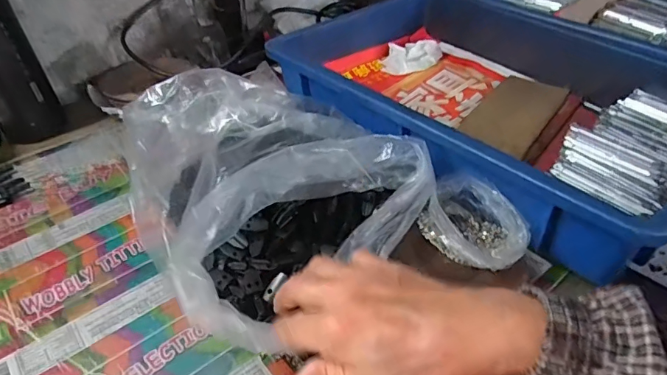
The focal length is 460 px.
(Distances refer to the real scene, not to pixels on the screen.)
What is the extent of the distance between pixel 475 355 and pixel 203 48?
523 mm

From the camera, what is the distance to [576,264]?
13.68 inches

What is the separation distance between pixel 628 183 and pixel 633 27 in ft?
1.163

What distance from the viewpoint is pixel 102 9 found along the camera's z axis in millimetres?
573

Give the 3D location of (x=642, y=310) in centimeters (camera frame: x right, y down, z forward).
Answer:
(14.9, 5.9, 21.7)

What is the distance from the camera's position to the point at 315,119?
44.3cm

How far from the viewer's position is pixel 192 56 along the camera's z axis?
2.084 ft

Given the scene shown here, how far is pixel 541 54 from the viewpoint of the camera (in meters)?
0.591

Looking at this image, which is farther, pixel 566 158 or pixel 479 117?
pixel 479 117

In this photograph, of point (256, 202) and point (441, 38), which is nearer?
point (256, 202)

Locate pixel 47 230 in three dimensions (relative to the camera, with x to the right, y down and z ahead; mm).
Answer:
(-255, 39, 424)

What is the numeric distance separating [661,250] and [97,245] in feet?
1.578

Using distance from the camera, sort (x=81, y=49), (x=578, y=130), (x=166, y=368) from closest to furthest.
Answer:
1. (x=166, y=368)
2. (x=578, y=130)
3. (x=81, y=49)

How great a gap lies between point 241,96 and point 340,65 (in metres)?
0.219

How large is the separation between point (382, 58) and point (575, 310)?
0.478m

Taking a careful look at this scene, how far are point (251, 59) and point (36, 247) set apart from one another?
1.036 feet

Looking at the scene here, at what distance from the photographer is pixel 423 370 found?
22.3cm

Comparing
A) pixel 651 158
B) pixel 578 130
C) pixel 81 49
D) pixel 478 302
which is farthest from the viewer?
pixel 81 49

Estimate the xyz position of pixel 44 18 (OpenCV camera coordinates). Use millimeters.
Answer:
(-322, -189, 537)

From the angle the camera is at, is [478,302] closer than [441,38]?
Yes

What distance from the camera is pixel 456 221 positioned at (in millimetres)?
399

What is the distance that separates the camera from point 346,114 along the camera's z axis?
47.9 cm

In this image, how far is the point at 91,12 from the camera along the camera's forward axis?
566 millimetres
